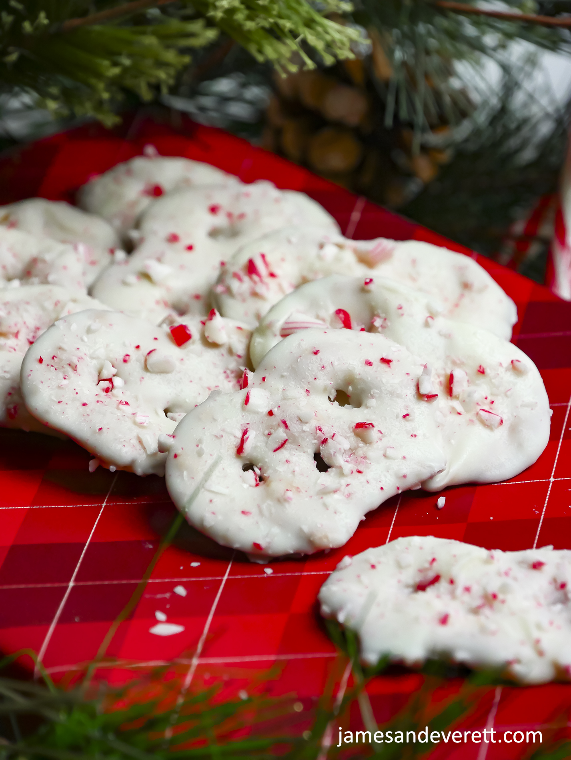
At what distance from the camera does the pretzel at pixel (358, 259) appear? [cm]
29.6 centimetres
How much extra distance from the camera does the point at (138, 187) have compared with the point at (327, 314)? [cm]
5.8 centimetres
Quick one: depth of the point at (443, 383)? [cm]
26.5 centimetres
Estimate the true distance between the point at (327, 314) and the pretzel at pixel (358, 259). [cm]
2.6 centimetres
How far does the camera sit from the point at (490, 441)? [cm]
26.1 centimetres
how far is the point at (443, 383) from the point at (138, 187) in real life
[cm]
11.5 centimetres
